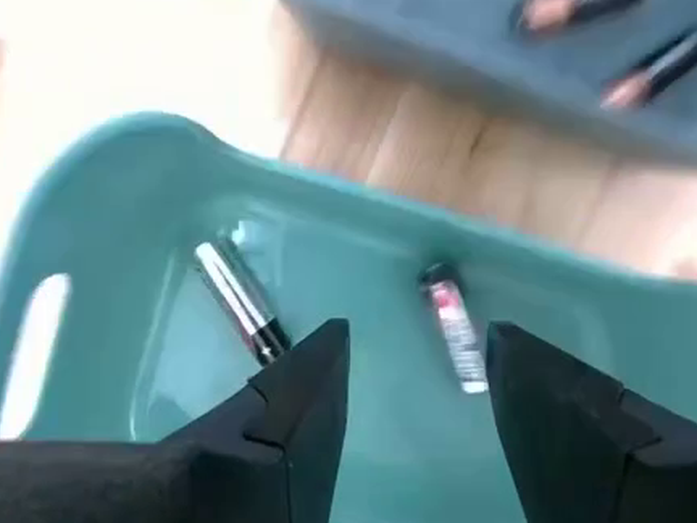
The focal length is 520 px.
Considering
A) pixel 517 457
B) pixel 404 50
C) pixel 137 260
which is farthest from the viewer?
pixel 137 260

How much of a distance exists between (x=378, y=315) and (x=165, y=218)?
0.08 metres

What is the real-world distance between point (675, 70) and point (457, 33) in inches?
3.22

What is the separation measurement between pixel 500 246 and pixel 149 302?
123 mm

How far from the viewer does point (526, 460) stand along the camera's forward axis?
8.4cm

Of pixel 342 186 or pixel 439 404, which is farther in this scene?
pixel 439 404

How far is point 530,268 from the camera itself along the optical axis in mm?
188

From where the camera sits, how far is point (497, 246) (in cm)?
16.7

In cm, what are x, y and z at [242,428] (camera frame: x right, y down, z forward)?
(-1.3, 2.0, 6.3)

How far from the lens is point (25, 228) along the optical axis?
11.9cm

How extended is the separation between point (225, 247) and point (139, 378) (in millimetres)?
58

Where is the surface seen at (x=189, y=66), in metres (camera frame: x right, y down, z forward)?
(-0.057, -0.070, 0.191)

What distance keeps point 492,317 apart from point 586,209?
0.06m

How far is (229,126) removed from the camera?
193 mm

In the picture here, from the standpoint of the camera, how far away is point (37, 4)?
0.19 metres

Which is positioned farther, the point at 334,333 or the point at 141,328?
the point at 141,328

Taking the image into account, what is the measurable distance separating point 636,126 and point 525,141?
0.07 meters

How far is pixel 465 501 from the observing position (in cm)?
20.5

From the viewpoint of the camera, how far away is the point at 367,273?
196mm

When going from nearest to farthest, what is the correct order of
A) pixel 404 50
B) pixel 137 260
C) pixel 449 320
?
1. pixel 404 50
2. pixel 137 260
3. pixel 449 320

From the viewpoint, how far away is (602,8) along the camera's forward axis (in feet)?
0.61

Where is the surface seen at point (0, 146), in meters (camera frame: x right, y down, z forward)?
(-0.125, -0.041, 0.192)

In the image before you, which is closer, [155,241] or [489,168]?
[155,241]
